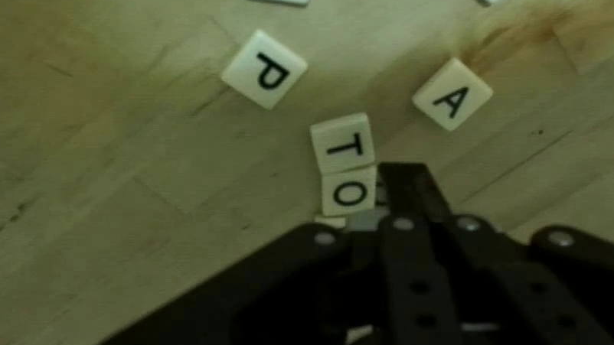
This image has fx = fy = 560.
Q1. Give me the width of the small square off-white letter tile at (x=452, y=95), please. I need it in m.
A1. 0.019 m

